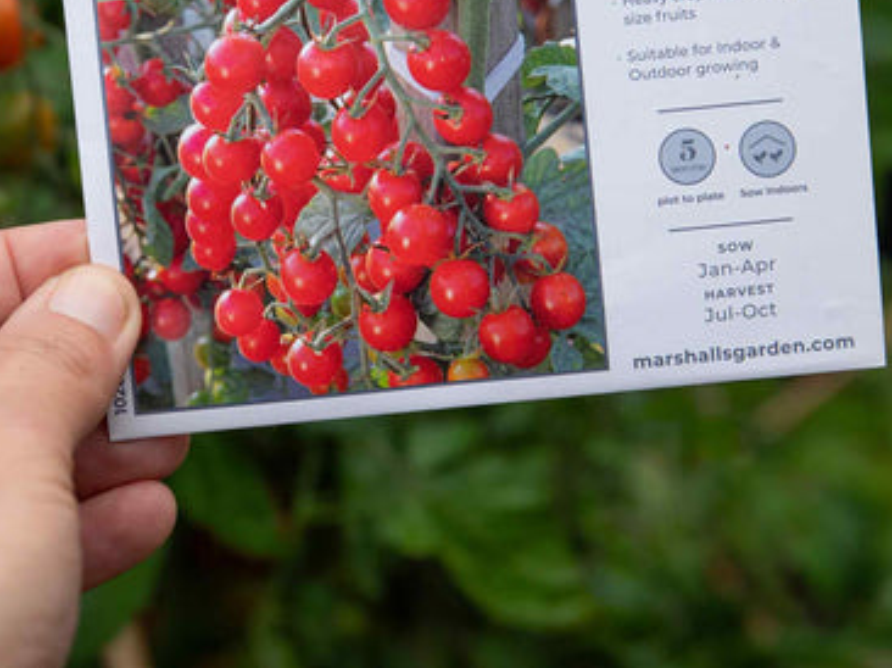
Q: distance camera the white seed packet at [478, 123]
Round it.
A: 38cm
